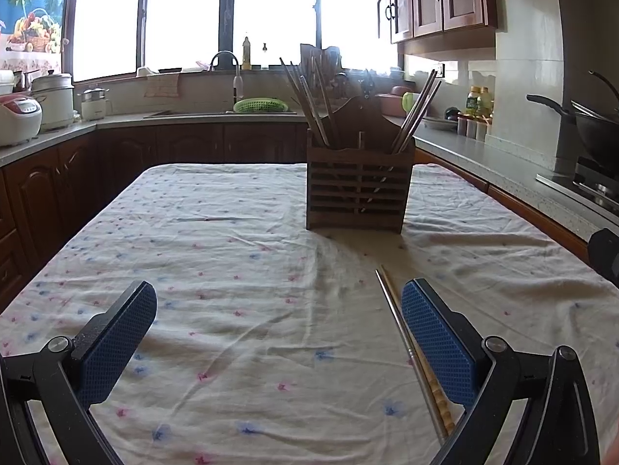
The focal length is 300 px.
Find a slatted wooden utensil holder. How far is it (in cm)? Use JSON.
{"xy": [357, 188], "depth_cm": 39.1}
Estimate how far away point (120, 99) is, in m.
1.82
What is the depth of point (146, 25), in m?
1.84
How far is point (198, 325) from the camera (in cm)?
23.4
